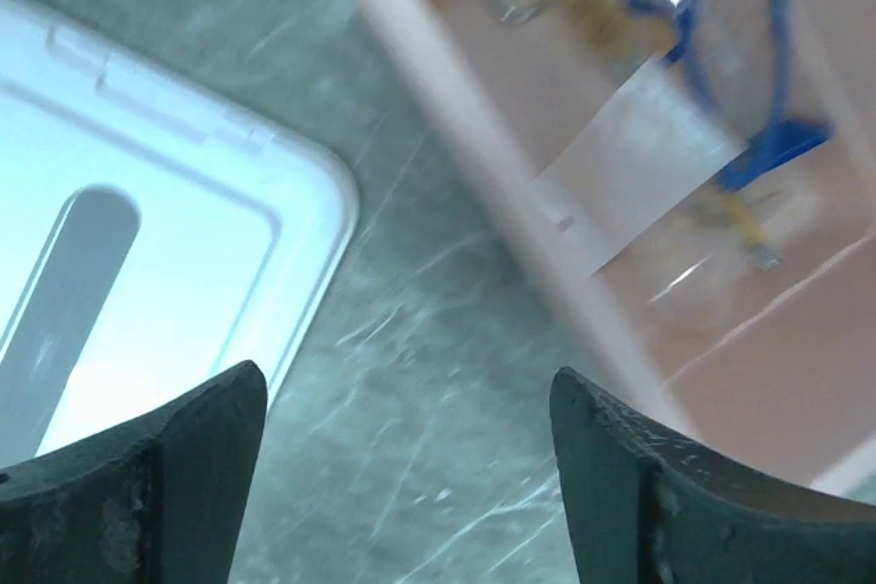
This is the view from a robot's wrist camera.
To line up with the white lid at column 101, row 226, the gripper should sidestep left.
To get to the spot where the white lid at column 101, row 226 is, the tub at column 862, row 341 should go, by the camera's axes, 0.34m left, 0.05m up and 0.03m forward.
